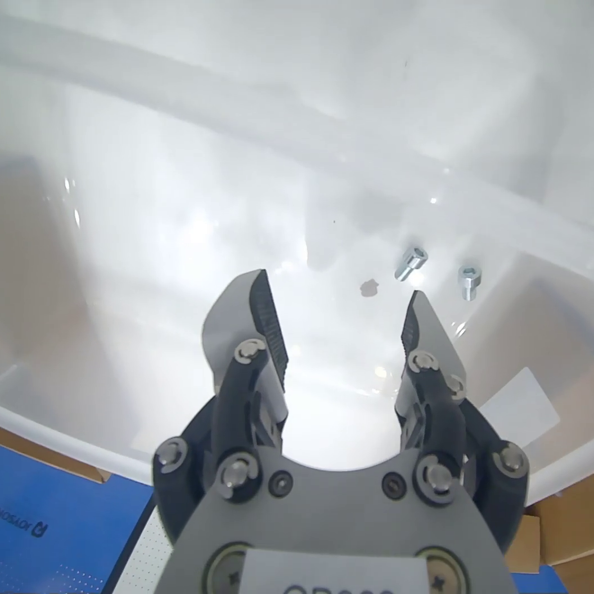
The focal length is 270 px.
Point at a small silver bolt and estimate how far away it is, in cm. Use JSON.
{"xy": [469, 275], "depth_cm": 15.5}
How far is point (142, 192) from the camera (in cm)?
15.3
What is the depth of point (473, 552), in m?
0.051
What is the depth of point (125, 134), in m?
0.135
